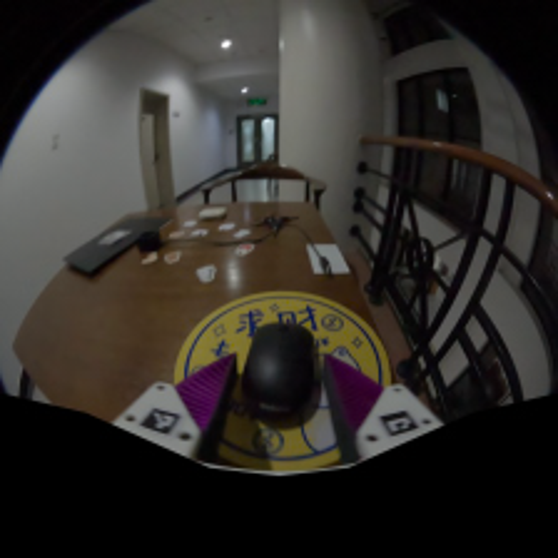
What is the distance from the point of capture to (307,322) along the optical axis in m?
0.370

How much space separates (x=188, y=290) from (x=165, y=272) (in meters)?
0.106

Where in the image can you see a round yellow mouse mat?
(250,327)

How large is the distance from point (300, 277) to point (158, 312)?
12.15 inches

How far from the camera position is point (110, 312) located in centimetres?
36.1

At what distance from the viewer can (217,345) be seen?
32.5cm

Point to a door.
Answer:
(257, 138)

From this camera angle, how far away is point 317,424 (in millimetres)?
223

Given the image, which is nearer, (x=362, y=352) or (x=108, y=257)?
(x=362, y=352)

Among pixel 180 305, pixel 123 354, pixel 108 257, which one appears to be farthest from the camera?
pixel 108 257

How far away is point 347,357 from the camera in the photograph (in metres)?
0.309

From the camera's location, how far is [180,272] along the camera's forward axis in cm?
48.5

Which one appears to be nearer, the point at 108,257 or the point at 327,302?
the point at 327,302

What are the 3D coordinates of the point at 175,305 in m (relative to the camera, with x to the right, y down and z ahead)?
(-0.205, 0.053, 0.396)

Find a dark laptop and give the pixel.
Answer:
(113, 247)

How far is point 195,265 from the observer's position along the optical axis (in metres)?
0.512

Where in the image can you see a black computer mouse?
(280, 374)

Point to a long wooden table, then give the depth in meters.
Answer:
[150,295], 0.416 meters

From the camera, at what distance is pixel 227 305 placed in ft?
1.319

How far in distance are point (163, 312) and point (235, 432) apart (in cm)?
26.6

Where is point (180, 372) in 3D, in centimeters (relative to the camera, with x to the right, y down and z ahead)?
(-14.7, 14.0, 27.8)

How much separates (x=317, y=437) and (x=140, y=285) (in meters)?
0.476

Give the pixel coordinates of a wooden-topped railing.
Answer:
[449,155]
